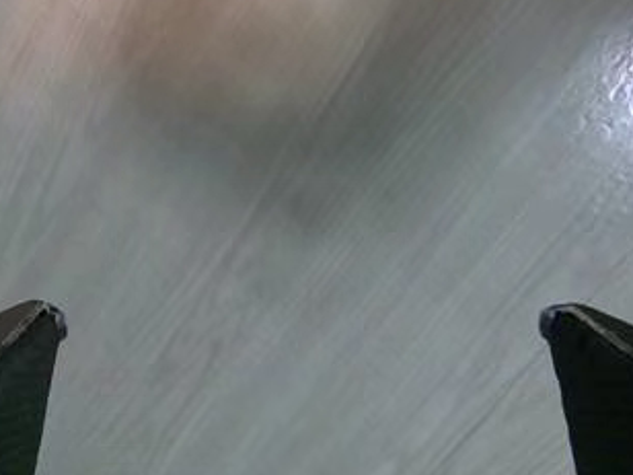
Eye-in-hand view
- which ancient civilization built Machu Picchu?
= The Inca built Machu Picchu in the 15th century.
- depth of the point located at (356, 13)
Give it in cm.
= 46.9
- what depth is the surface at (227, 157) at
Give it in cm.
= 50.4
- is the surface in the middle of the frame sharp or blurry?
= blurry, with streaks
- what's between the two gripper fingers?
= just the streaky grey surface
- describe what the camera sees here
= Two dark gripper fingertips poke in at the lower left and right over a streaky greyish surface, with a brownish patch at the top and a bright glare at the upper right.
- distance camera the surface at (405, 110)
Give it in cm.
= 47.7
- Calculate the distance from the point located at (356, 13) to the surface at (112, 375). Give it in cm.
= 28.1
